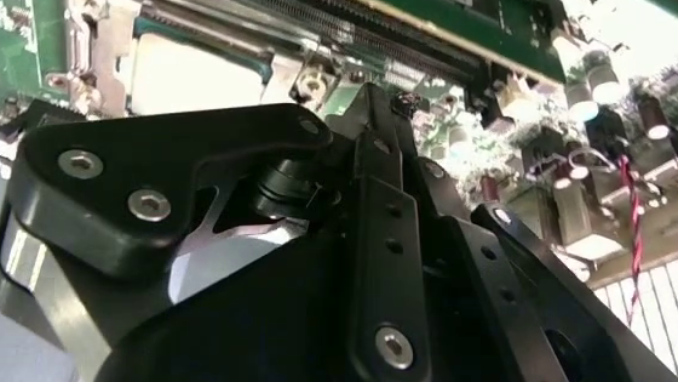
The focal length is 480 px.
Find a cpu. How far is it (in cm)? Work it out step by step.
Location: (189, 74)
Endpoints: (131, 73), (259, 73)
Apparent span = 259 − 131 = 128 px
Real span ≈ 4.3 cm
Depth = focal length × real span ÷ apparent span = 480 × 4.3 ÷ 128 = 16.1 cm
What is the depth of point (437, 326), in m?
0.079
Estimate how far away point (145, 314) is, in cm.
6.6
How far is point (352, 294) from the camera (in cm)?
6.8
